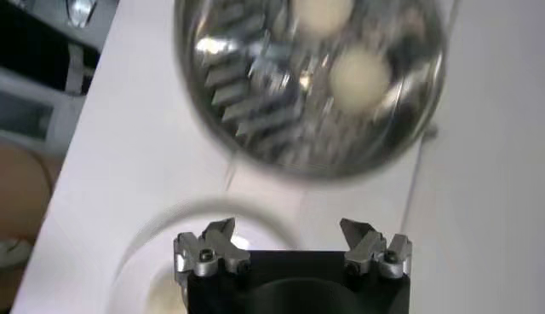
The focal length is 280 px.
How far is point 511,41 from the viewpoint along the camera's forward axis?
16.74 inches

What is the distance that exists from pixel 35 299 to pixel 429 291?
626mm

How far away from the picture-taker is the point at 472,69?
48.4cm

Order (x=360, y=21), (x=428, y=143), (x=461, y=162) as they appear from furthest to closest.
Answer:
(x=428, y=143)
(x=461, y=162)
(x=360, y=21)

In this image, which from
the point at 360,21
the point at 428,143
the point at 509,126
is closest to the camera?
the point at 360,21

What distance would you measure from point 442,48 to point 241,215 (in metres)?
0.36

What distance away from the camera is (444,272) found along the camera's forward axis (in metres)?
0.45

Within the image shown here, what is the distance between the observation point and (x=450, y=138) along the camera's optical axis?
0.50m

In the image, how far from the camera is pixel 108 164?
0.44 metres

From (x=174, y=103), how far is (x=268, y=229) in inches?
10.30

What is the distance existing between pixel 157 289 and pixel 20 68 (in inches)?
28.70

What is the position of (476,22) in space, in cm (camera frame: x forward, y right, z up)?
(50.3, 36.6, 24.6)

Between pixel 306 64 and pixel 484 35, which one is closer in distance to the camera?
pixel 306 64

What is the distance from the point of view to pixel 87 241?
42.9 cm

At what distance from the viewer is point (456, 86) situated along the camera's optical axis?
51.1 cm

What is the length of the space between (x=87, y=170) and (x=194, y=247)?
37.3 centimetres

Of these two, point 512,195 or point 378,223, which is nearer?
point 512,195

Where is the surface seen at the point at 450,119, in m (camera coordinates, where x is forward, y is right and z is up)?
(0.505, 0.320, 0.070)

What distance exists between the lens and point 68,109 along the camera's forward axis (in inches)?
34.10

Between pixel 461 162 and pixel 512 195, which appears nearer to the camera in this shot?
pixel 512 195

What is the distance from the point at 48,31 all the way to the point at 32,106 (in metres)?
0.25

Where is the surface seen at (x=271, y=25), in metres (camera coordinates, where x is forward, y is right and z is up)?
(0.348, -0.006, 0.166)

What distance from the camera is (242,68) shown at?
13.81 inches
